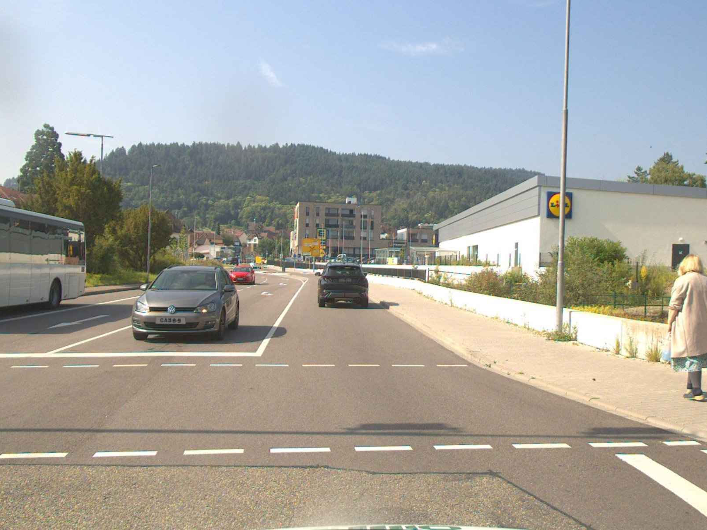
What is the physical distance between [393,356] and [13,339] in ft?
26.3

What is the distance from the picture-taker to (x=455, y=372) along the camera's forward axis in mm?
10318

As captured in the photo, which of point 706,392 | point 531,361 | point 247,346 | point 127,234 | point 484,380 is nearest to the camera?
point 706,392

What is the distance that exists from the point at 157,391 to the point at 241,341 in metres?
5.57

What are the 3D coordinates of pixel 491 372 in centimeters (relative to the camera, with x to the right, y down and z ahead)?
(199, 149, 1029)

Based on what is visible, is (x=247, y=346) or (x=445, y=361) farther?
(x=247, y=346)

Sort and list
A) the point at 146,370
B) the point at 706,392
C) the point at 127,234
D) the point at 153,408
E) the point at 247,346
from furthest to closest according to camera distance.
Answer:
the point at 127,234, the point at 247,346, the point at 146,370, the point at 706,392, the point at 153,408

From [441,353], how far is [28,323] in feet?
37.8

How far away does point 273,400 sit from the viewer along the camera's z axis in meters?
8.07

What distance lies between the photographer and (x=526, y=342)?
13.5 m

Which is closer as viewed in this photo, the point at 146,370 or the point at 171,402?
the point at 171,402

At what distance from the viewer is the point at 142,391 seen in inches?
341

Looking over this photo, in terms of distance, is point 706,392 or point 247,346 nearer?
point 706,392

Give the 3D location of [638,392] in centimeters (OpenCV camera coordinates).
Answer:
(342, 146, 850)

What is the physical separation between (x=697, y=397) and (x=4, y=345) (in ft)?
38.5

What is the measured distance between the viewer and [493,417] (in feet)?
23.7

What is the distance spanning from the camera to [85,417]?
7152 mm

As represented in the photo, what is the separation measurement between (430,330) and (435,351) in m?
4.31

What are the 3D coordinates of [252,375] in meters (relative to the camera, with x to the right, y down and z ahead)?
(-1.38, 1.44, 9.77)

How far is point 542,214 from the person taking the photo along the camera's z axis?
55.6 m

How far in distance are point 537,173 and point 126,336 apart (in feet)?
149

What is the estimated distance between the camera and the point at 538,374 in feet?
32.7

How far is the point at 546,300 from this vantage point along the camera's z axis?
762 inches
